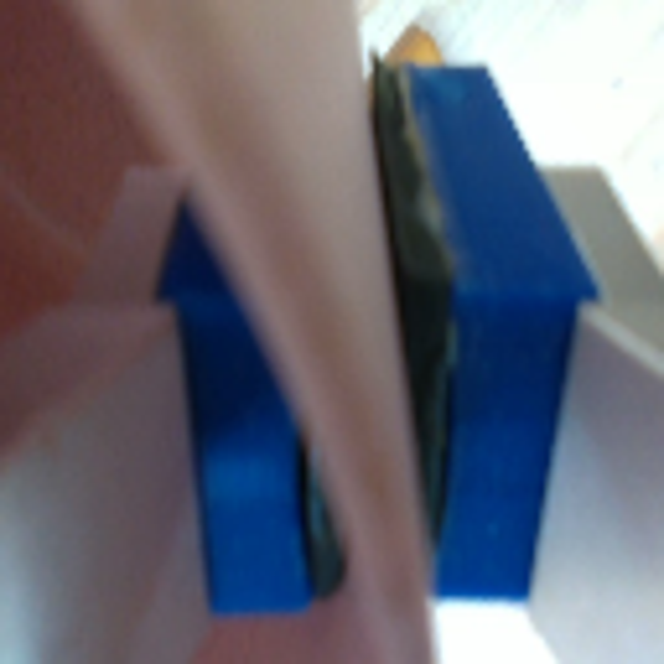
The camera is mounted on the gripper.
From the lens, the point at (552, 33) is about 334 millimeters away.
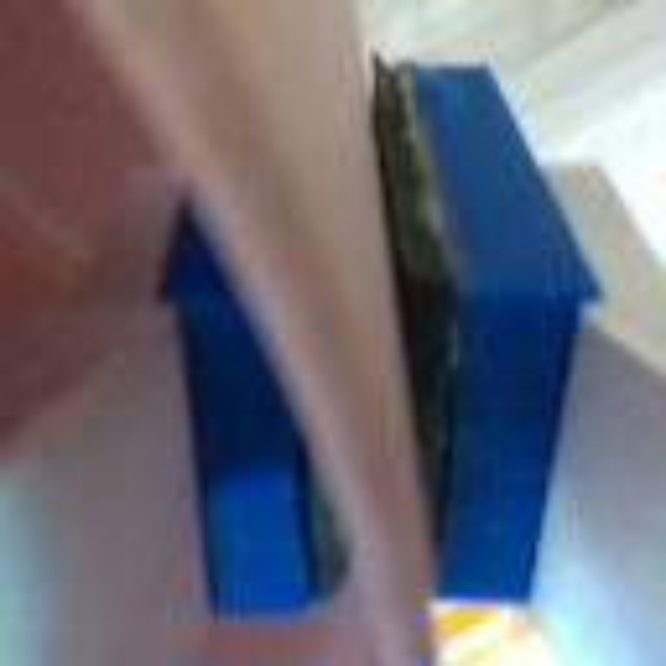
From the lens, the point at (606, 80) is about 146 millimeters away.
